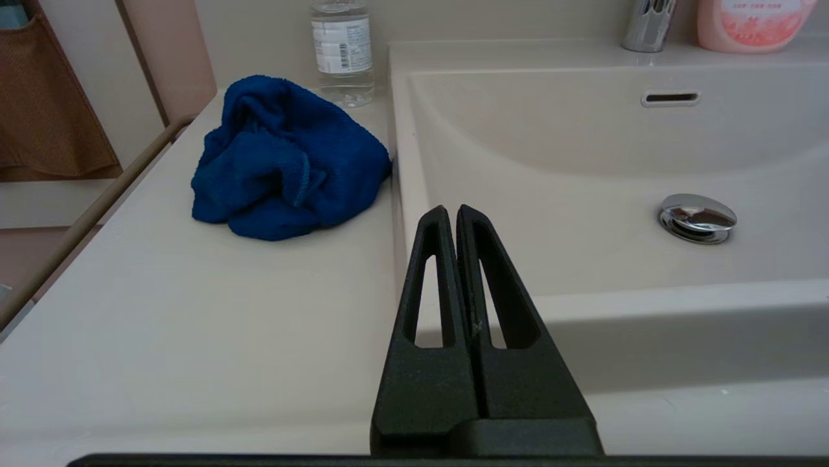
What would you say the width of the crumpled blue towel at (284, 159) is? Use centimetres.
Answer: 13.9 cm
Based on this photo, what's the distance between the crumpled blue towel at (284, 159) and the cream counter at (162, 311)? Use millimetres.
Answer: About 120 mm, straight-line.
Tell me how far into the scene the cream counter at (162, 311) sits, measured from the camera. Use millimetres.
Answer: Around 255 mm.
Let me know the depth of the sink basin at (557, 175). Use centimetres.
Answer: The camera is 49.2 cm from the sink basin at (557, 175).
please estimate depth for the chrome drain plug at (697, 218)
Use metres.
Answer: 0.422 m, roughly.
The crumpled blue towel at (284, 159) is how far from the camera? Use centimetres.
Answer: The depth is 26.6 cm.
